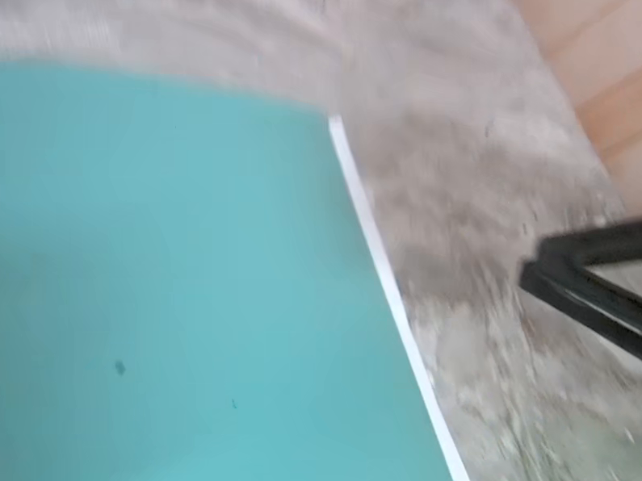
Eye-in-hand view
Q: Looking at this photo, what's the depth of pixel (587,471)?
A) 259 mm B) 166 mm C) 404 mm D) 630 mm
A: C) 404 mm
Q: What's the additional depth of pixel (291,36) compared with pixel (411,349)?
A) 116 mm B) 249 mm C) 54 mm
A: C) 54 mm
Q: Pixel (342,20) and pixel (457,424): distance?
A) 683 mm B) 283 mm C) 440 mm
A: B) 283 mm
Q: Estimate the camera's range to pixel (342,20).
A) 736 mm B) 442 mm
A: B) 442 mm
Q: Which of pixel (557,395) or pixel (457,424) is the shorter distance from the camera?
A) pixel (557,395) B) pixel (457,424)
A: B) pixel (457,424)
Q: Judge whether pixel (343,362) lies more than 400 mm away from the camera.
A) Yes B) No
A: B) No
